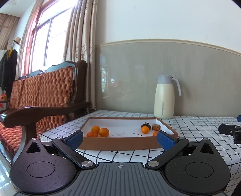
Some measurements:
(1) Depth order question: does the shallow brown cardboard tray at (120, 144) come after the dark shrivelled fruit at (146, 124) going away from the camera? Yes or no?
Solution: No
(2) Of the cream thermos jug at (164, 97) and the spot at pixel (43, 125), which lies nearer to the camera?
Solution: Pretty sure it's the cream thermos jug at (164, 97).
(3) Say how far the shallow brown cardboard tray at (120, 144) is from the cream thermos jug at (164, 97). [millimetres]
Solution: Best guess: 456 mm.
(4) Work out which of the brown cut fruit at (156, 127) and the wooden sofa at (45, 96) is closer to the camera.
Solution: That would be the brown cut fruit.
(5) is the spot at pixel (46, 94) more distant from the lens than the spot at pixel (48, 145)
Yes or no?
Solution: Yes
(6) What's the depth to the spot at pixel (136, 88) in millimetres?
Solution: About 859 mm.
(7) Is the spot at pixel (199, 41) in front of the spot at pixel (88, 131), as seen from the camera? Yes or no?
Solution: No
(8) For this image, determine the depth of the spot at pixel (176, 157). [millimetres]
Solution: Somewhere near 70 mm.
